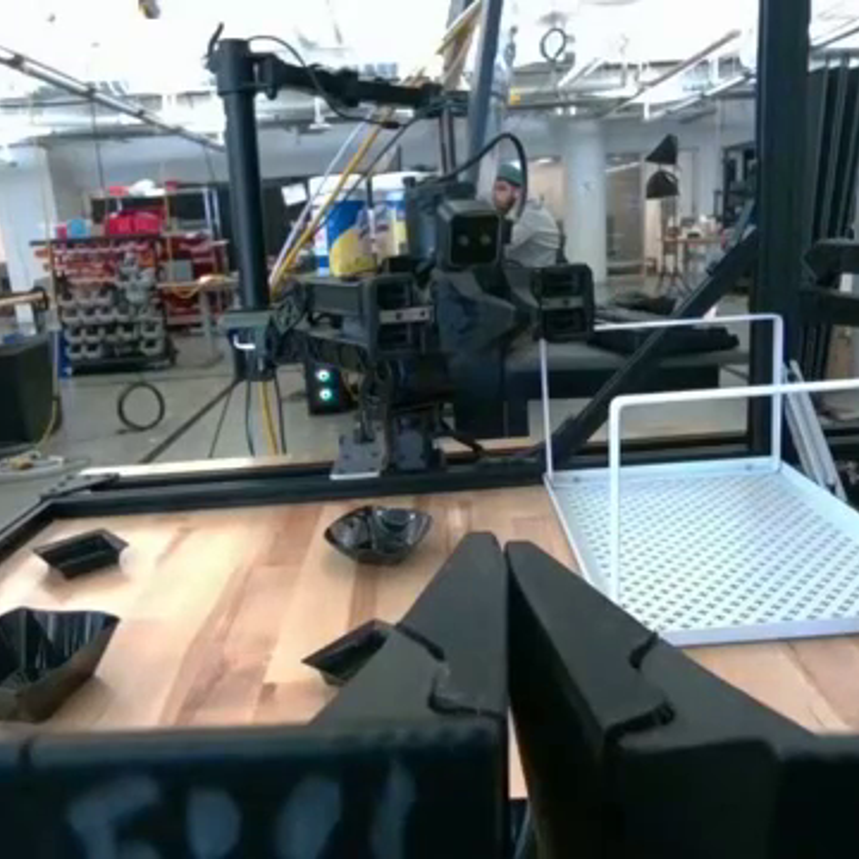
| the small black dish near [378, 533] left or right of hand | left |
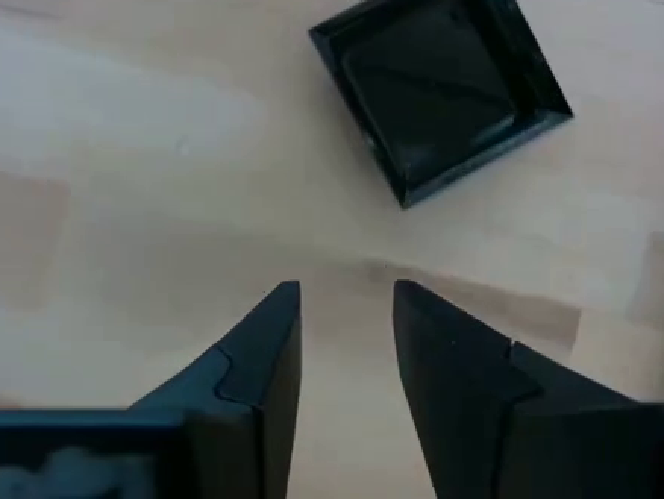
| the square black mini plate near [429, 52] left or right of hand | right |
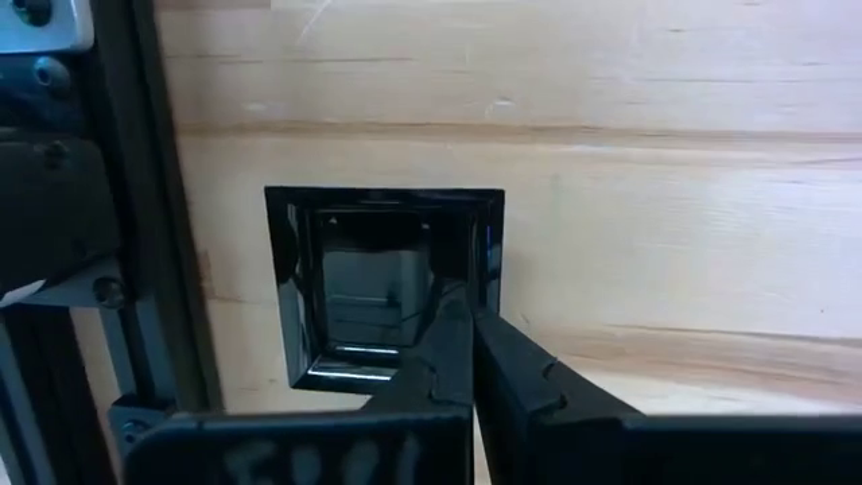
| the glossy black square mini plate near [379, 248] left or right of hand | left |
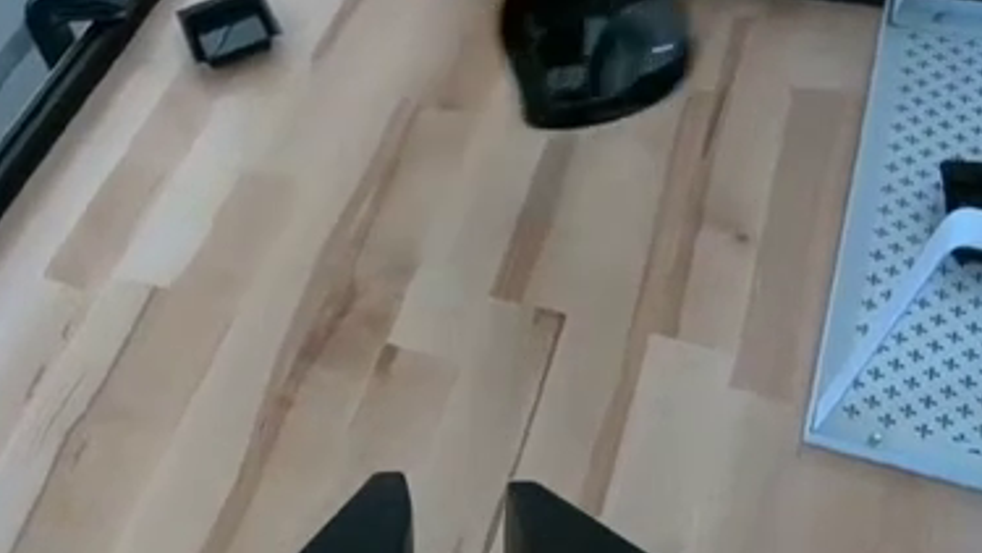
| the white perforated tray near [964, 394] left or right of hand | right |
